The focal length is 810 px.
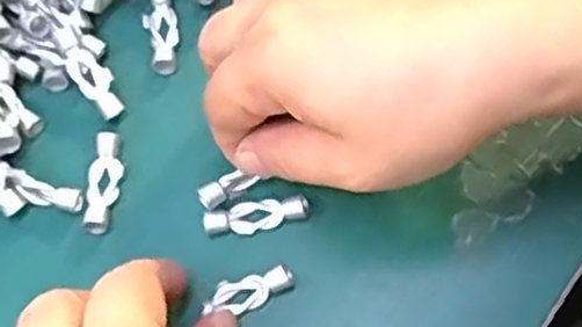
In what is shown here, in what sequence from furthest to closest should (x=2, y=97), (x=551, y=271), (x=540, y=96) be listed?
(x=2, y=97)
(x=551, y=271)
(x=540, y=96)

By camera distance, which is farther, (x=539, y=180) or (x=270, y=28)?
(x=539, y=180)

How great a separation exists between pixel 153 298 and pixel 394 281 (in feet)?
0.299

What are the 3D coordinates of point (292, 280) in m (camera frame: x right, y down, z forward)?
(0.001, 0.042, 0.291)

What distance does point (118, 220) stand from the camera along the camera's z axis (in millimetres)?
305

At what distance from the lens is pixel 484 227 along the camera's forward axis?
292mm

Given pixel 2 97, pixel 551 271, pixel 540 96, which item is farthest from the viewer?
pixel 2 97

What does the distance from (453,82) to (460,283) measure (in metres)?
0.093

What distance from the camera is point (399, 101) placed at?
0.225m

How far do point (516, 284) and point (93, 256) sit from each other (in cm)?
15.4

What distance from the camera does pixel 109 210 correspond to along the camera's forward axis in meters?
0.305

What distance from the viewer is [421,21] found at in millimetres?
227

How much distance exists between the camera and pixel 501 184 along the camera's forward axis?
0.976 feet

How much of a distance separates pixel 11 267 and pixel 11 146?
0.044 metres

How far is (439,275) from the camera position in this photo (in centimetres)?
28.8

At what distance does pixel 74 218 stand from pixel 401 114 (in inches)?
5.52

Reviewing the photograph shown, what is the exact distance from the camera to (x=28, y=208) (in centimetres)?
31.0

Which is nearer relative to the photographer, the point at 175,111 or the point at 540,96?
the point at 540,96

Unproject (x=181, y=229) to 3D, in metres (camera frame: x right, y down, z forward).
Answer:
(-0.039, 0.024, 0.301)

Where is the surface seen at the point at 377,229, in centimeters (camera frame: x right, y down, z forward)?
(3.2, 2.4, 29.6)

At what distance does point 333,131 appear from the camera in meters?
0.239
